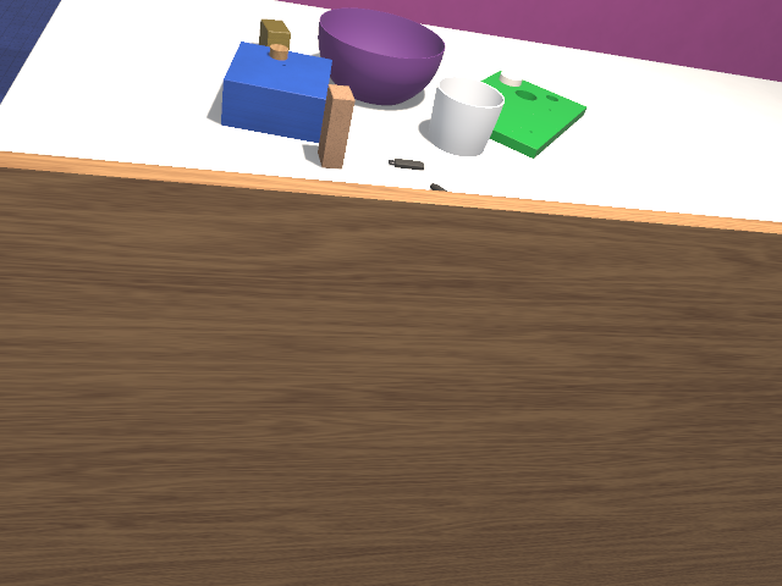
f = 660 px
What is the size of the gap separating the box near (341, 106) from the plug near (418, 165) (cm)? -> 5.8
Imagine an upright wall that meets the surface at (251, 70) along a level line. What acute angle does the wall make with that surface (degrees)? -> 90
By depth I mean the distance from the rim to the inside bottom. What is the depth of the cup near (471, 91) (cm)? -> 6.4
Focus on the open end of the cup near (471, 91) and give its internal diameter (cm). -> 8.1
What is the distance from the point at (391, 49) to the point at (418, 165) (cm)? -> 28.3
